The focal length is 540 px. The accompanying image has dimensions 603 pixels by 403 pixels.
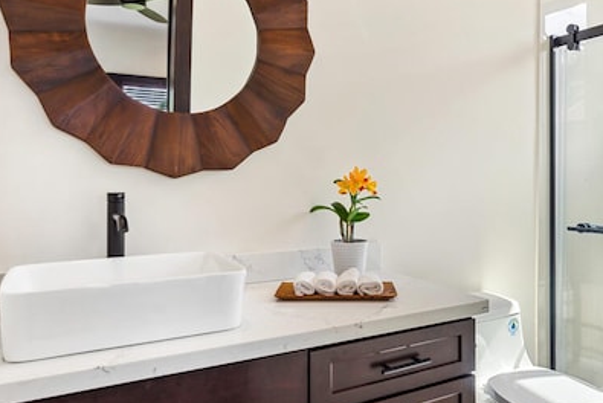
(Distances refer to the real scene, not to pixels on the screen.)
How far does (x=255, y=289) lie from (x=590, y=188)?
1651mm

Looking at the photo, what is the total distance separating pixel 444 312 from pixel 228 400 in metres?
0.59

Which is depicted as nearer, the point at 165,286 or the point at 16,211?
the point at 165,286

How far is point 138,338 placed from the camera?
1154mm

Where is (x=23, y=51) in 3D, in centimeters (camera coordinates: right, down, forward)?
(-72, -39, 147)

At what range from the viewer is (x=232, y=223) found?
174cm

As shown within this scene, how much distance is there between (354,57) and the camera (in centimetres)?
191

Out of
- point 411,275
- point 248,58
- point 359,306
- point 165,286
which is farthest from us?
point 411,275

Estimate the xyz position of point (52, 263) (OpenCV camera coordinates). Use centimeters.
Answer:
(-62, 15, 146)

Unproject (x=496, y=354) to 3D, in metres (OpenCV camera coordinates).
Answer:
(0.74, 0.58, 2.02)

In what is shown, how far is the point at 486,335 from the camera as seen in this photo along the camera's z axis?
1.99m

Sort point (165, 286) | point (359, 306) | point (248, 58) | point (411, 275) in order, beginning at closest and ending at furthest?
1. point (165, 286)
2. point (359, 306)
3. point (248, 58)
4. point (411, 275)

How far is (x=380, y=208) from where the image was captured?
6.50ft

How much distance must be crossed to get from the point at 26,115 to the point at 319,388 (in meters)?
1.03

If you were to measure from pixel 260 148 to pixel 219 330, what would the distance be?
27.1 inches

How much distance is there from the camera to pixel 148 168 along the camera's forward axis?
1.61m

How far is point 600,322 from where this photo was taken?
2.41 metres

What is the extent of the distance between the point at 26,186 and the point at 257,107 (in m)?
0.67

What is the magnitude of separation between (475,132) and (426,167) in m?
0.31

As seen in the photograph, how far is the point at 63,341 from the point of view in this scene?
1.09 m

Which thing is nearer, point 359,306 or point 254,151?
point 359,306

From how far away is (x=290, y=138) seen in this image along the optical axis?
5.93 feet

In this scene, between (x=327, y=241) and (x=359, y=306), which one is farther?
(x=327, y=241)
